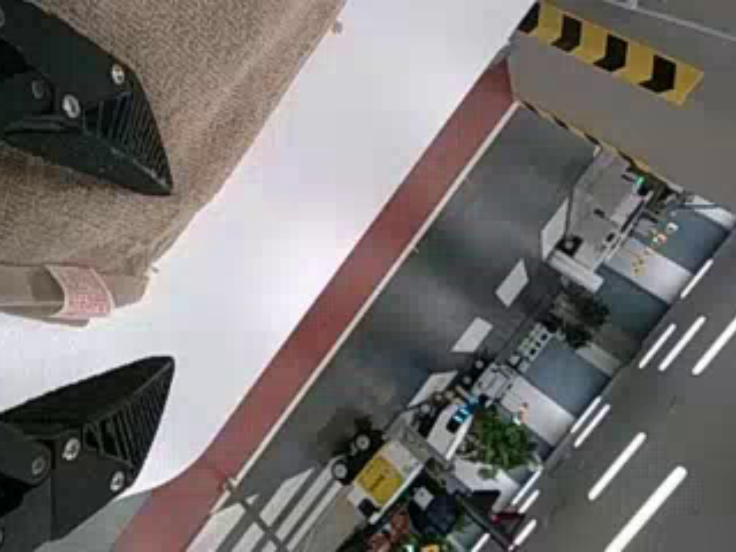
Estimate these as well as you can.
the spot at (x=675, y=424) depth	6.63 meters
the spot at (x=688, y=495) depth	4.78 meters
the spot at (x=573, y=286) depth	13.68 meters
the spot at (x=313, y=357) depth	2.97 meters
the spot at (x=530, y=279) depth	8.34 meters
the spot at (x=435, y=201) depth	2.93 meters
